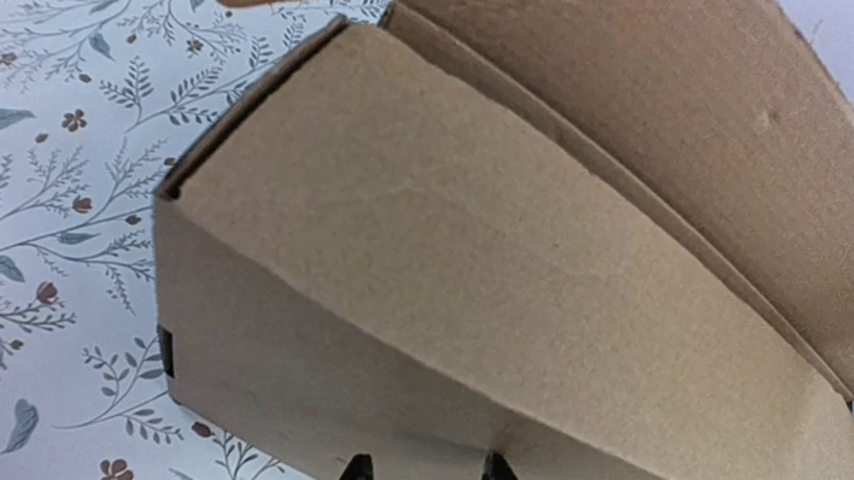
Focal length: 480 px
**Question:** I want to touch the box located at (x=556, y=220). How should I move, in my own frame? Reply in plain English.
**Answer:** The displacement from the fingertips to the box in the end-effector frame is 1.0 inches to the right, 1.9 inches up and 0.9 inches forward.

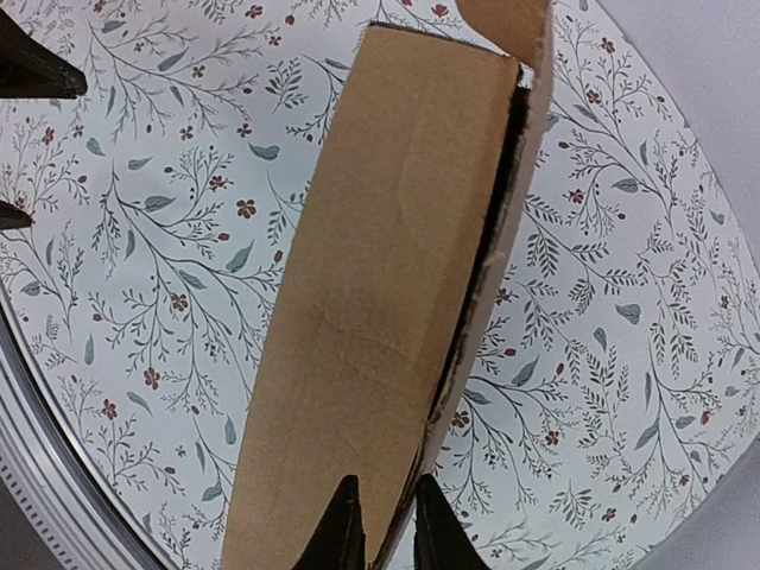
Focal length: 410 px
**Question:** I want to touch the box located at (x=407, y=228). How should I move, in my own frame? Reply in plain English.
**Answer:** The displacement from the fingertips to the box located at (x=407, y=228) in the end-effector frame is 0.3 inches to the right, 2.0 inches up and 2.3 inches forward.

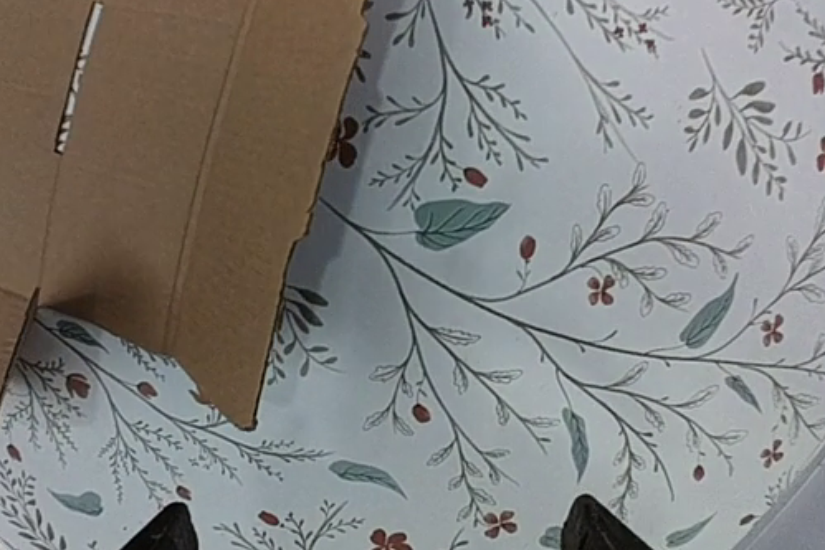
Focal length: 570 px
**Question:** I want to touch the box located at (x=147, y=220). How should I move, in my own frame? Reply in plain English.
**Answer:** The displacement from the fingertips to the box in the end-effector frame is 3.2 inches to the left, 0.6 inches up and 4.4 inches forward.

